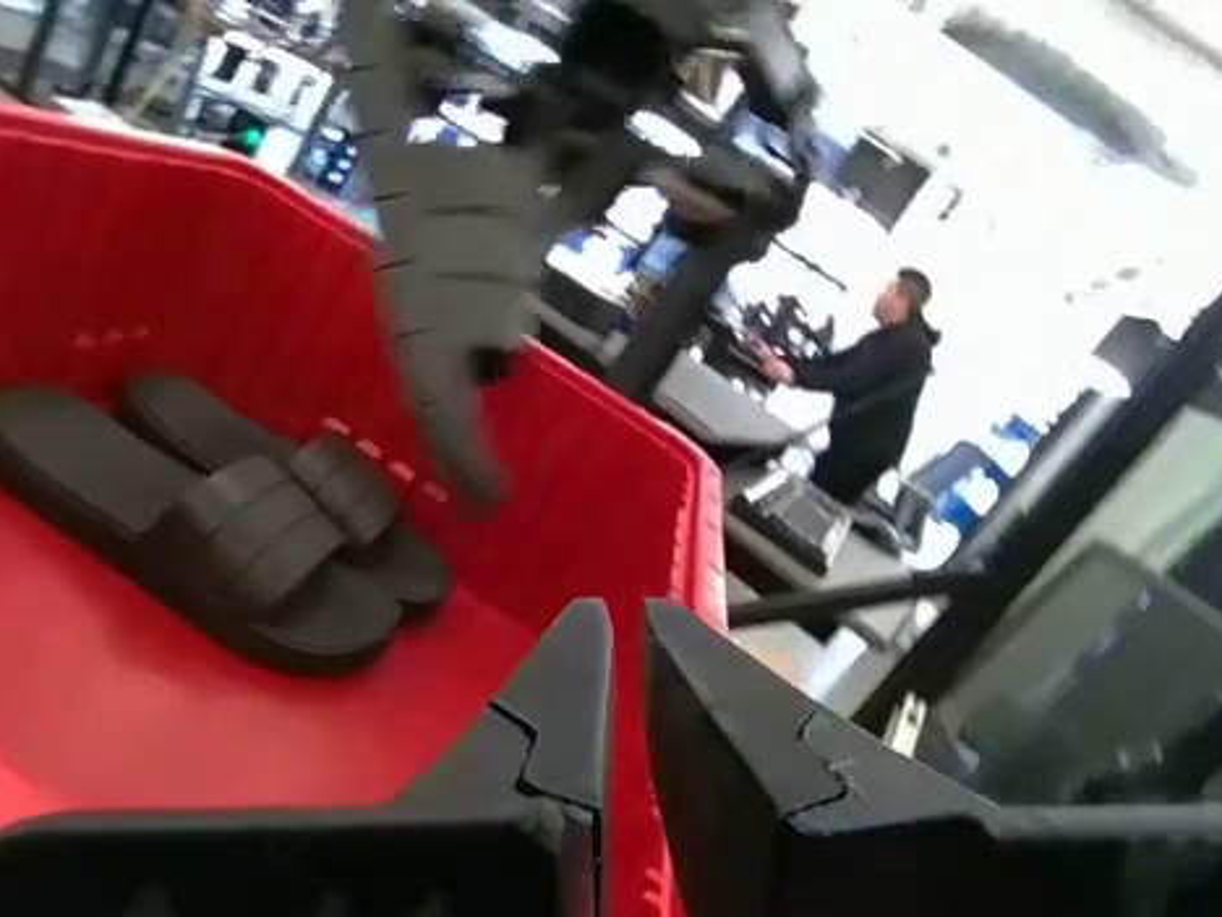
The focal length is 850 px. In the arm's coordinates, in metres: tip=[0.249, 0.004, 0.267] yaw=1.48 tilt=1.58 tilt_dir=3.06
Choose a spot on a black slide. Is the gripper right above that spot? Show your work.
Black slide: pixel (223, 539)
Where the gripper would land: below the picture
Offset right in the picture ≈ -0.088 m
Offset up in the picture ≈ 0.294 m
Picture right, in the arm's axes = (cos(yaw), sin(yaw)) = (cos(1.48), sin(1.48)) = (0.091, 0.996)
Picture up, in the arm's axes = (-sin(yaw), cos(yaw)) = (-0.996, 0.091)
Move = offset right · picture right + offset up · picture up = -0.088 · (0.091, 0.996) + 0.294 · (-0.996, 0.091) = (-0.301, -0.061) m
Goal = tip + move = (0.249, 0.004) + (-0.301, -0.061) = (-0.052, -0.057) m
Length of the move = √((-0.301)² + (-0.061)²) = 0.307 m
Lined up (within 0.02 m)? 0.307 ≥ 0.02, so no
